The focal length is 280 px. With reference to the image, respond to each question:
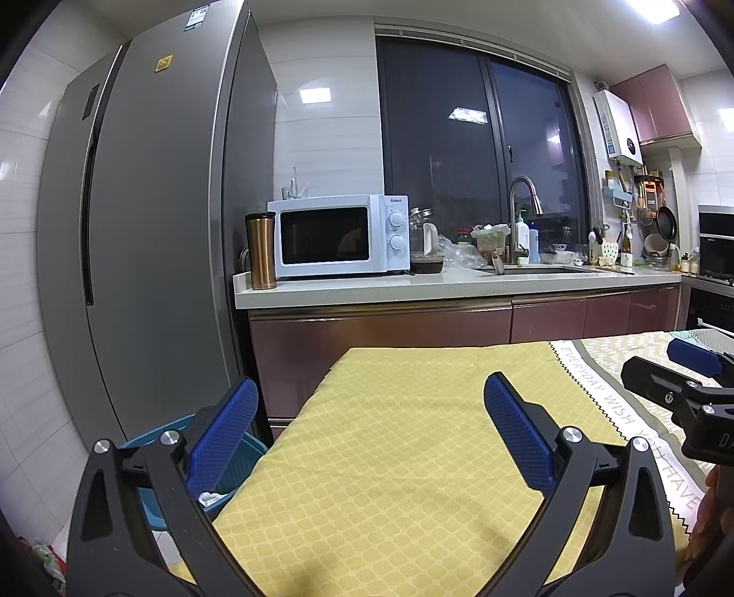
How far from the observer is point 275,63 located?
3.278 ft

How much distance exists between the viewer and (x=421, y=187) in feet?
4.377

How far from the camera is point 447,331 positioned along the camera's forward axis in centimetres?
72.8

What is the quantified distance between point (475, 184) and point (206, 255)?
133.6 centimetres

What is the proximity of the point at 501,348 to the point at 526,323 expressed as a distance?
38.2 cm

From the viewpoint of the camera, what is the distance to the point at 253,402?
0.102m

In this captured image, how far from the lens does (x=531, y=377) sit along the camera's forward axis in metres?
0.345

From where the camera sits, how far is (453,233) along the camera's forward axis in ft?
4.416

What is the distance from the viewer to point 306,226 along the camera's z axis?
0.855 metres

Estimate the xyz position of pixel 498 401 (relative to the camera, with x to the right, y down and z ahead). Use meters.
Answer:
(0.049, 0.040, 0.094)

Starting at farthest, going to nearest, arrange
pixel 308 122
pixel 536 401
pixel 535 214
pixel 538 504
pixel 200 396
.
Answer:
pixel 308 122
pixel 535 214
pixel 200 396
pixel 536 401
pixel 538 504

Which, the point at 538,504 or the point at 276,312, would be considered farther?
the point at 276,312

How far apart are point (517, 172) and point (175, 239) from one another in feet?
5.523

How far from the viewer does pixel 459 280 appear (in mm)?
766

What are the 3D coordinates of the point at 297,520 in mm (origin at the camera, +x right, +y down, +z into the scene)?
(-51, 158, 149)

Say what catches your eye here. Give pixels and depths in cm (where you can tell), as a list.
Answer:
- blue bin (233, 465)
- white microwave (339, 236): 86.4 cm
- grey fridge (151, 239): 52.3 cm
- copper tumbler (261, 250): 69.0 cm
- counter (436, 284): 70.4 cm
- yellow tablecloth (403, 450): 23.3 cm

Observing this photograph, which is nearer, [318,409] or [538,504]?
[538,504]

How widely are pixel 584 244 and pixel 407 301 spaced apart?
5.270ft
